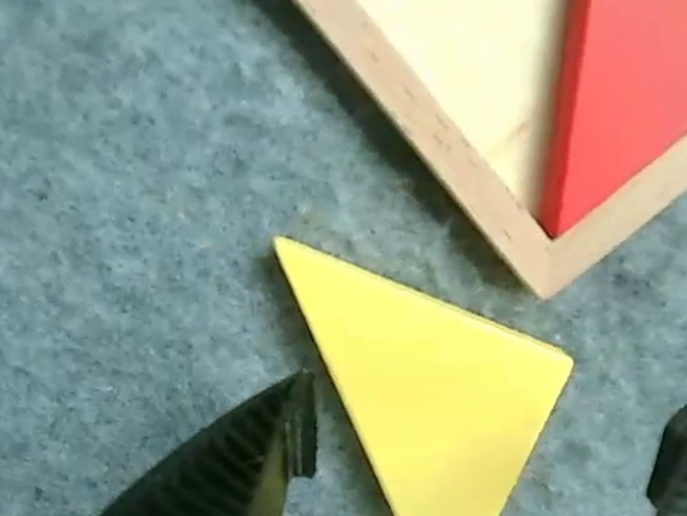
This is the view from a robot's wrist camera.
Q1. What distance is the yellow triangle at 435,406 from the camera at? Use mm.
A1. 136mm

Q2. depth of the spot at pixel 491,100
Use mm.
A2. 134mm

Q3. Tell me if the spot at pixel 238,493 is beyond 57mm from the camera. Answer yes or no.
A3. Yes

Q4. What distance is the spot at pixel 90,391 from the camera at? Use mm.
A4. 143mm

Q5. Range to the spot at pixel 173,164? Use mm.
A5. 136mm

Q6. Answer this for the image: the spot at pixel 585,476 closer to the camera than the spot at pixel 577,20? Answer yes or no.
A6. No

Q7. is the spot at pixel 244,54 closer than 260mm to the camera
Answer yes or no.
A7. Yes

Q8. How much is the distance from the yellow triangle at 435,406 to the spot at pixel 585,476? Use mm.
A8. 44mm

